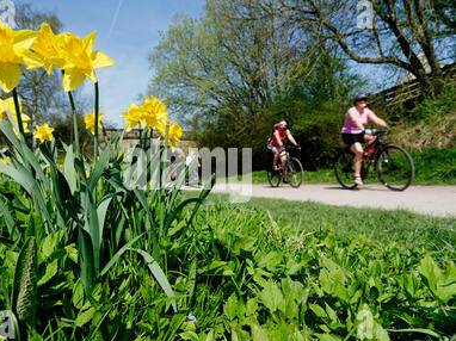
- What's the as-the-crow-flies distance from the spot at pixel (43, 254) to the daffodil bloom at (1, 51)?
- 245 mm
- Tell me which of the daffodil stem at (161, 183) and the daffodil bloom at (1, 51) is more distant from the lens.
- the daffodil stem
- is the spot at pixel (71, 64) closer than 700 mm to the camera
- yes
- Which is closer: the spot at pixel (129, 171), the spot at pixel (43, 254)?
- the spot at pixel (43, 254)
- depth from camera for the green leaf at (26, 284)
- 390 mm
